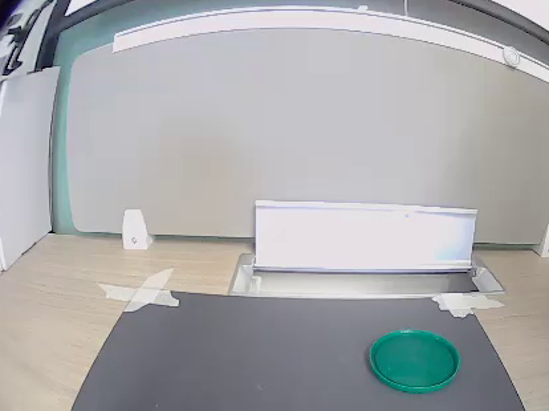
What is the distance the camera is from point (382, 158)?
47.6 centimetres

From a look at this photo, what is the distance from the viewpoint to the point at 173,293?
41.4 centimetres

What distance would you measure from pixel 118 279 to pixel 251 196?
21.7 cm

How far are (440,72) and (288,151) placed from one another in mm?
238

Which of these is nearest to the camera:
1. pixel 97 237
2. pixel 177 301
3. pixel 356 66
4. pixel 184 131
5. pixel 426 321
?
pixel 426 321

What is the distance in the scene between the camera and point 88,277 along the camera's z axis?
440 mm

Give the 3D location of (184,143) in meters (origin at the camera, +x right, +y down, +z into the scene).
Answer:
(-0.124, -0.085, 0.492)

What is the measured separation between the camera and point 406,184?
484 mm

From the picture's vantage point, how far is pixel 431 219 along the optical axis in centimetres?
48.4

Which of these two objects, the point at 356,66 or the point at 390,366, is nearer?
the point at 390,366

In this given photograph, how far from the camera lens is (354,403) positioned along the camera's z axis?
0.252 m

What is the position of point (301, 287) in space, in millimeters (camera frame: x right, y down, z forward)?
(34, 103, 473)

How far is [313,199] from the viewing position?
50.2 cm

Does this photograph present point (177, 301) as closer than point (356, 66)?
Yes

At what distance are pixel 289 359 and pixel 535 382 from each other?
245 millimetres

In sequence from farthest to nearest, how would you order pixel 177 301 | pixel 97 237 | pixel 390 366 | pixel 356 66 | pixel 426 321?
pixel 97 237
pixel 356 66
pixel 177 301
pixel 426 321
pixel 390 366

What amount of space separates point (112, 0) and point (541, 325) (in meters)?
0.783

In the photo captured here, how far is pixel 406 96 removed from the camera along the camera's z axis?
1.462ft

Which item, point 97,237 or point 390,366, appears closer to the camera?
point 390,366

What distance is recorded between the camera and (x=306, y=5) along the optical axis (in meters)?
0.443

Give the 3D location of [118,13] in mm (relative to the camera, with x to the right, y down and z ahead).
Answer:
(-281, -336, 457)

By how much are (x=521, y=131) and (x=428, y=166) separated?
17.6 centimetres

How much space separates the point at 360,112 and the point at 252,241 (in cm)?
24.1
